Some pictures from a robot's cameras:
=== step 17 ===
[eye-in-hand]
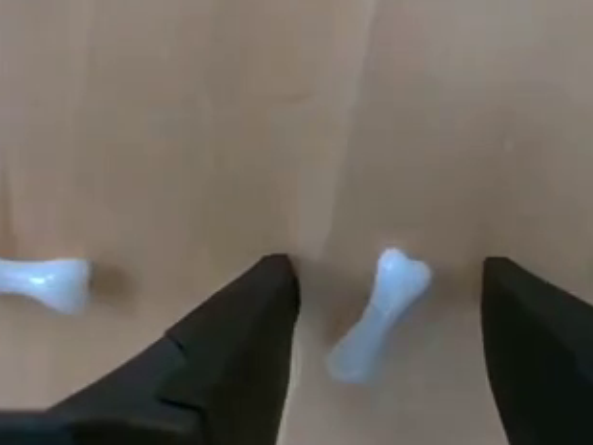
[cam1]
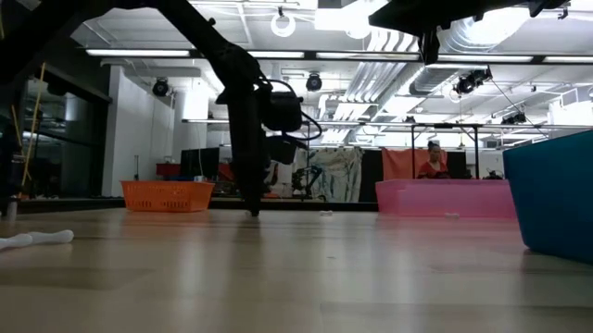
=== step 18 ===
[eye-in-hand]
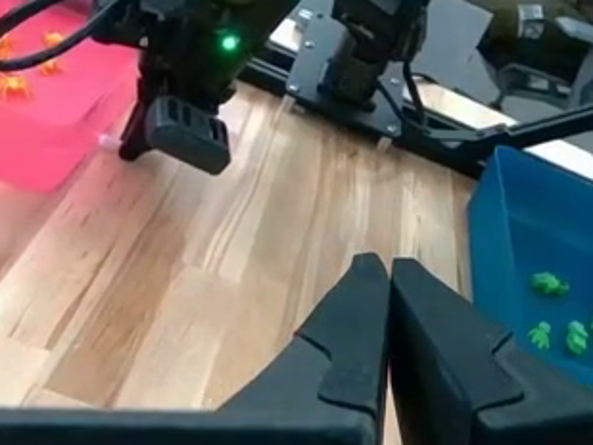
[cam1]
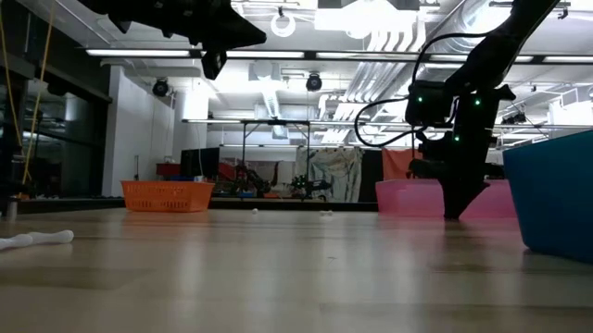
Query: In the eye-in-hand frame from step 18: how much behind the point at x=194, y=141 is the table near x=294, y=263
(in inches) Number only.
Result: 2.9
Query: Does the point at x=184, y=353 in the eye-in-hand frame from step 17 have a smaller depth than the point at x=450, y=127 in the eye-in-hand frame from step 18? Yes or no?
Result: Yes.
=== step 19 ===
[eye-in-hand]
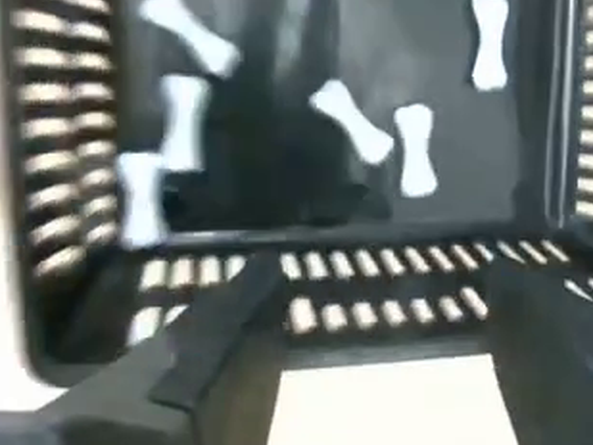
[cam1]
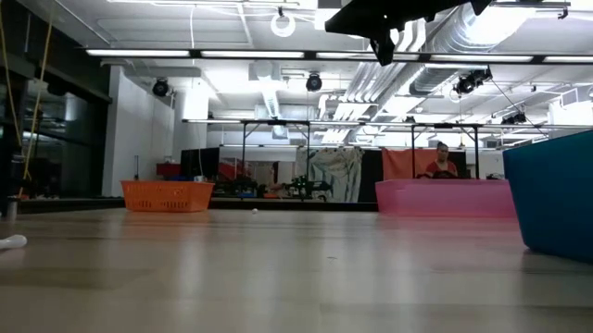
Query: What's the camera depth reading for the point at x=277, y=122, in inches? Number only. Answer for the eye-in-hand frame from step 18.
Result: 23.7
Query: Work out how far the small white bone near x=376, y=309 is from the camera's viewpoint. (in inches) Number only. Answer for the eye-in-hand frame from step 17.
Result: 3.9
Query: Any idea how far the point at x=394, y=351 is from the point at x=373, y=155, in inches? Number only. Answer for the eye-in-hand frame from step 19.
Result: 2.4
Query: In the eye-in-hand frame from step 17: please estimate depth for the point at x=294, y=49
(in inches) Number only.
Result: 3.4
